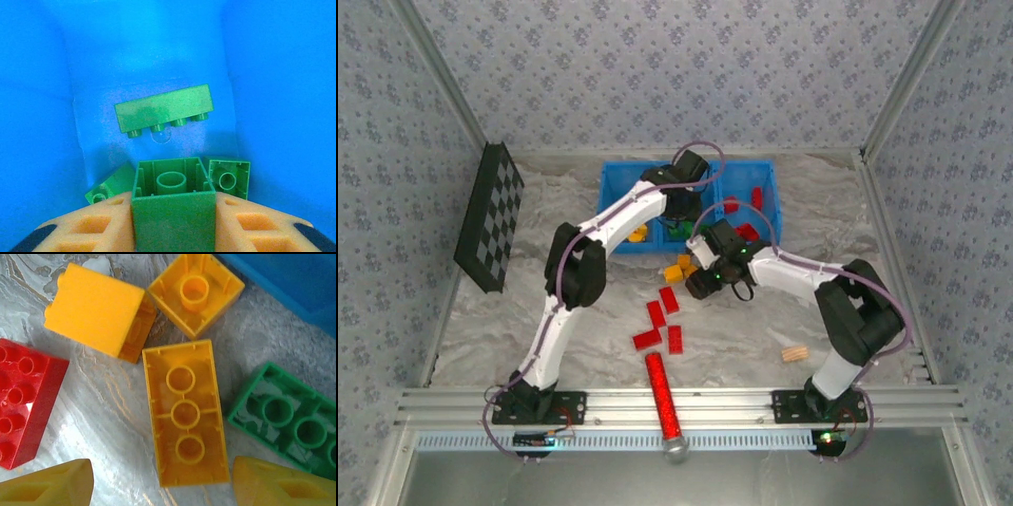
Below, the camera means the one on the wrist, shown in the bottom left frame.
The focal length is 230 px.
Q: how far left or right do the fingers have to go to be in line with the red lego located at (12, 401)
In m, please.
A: Roughly 0.076 metres left for the red lego located at (12, 401).
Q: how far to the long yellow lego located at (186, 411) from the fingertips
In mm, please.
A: I estimate 29 millimetres.
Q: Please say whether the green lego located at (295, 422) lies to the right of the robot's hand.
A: yes
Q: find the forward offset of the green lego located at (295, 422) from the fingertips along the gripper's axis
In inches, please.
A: The green lego located at (295, 422) is 0.5 inches ahead.
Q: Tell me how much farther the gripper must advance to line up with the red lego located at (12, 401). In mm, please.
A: Roughly 31 millimetres.
